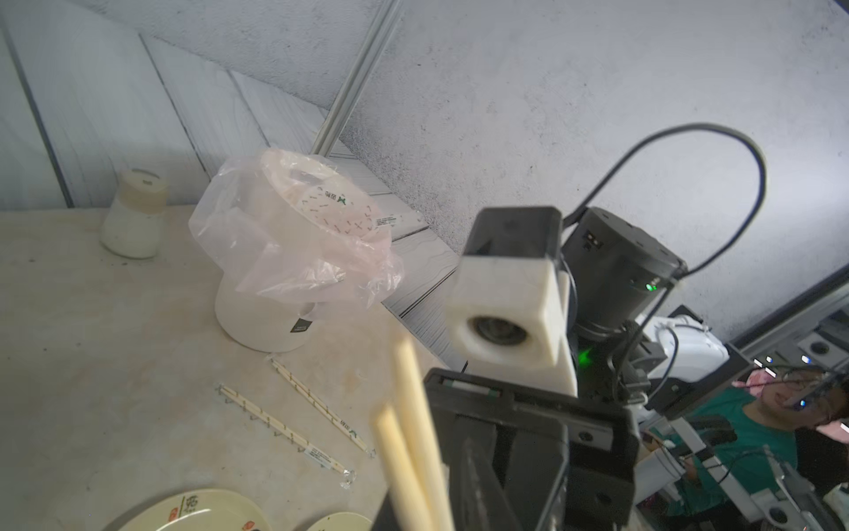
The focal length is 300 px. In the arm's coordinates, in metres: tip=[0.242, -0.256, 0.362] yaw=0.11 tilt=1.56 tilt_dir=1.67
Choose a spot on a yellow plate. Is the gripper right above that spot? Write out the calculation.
Yellow plate: at (210, 509)
Where the gripper would land: below the picture
Offset right in the picture ≈ -0.037 m
Offset up in the picture ≈ 0.109 m
Picture right, in the arm's axes = (cos(yaw), sin(yaw)) = (cos(0.11), sin(0.11)) = (0.994, 0.110)
Picture up, in the arm's axes = (-sin(yaw), cos(yaw)) = (-0.110, 0.994)
Move = offset right · picture right + offset up · picture up = -0.037 · (0.994, 0.110) + 0.109 · (-0.110, 0.994) = (-0.049, 0.104) m
Goal = tip + move = (0.242, -0.256) + (-0.049, 0.104) = (0.193, -0.152) m
Length of the move = √((-0.049)² + 0.104²) = 0.115 m
Lined up (within 0.02 m)? 0.115 ≥ 0.02, so no
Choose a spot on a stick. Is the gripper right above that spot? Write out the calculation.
Stick: at (284, 373)
Where the gripper would land: below the picture
Offset right in the picture ≈ -0.041 m
Offset up in the picture ≈ 0.286 m
Picture right, in the arm's axes = (cos(yaw), sin(yaw)) = (cos(0.11), sin(0.11)) = (0.994, 0.110)
Picture up, in the arm's axes = (-sin(yaw), cos(yaw)) = (-0.110, 0.994)
Move = offset right · picture right + offset up · picture up = -0.041 · (0.994, 0.110) + 0.286 · (-0.110, 0.994) = (-0.072, 0.280) m
Goal = tip + move = (0.242, -0.256) + (-0.072, 0.280) = (0.170, 0.024) m
Length of the move = √((-0.072)² + 0.280²) = 0.289 m
Lined up (within 0.02 m)? 0.289 ≥ 0.02, so no
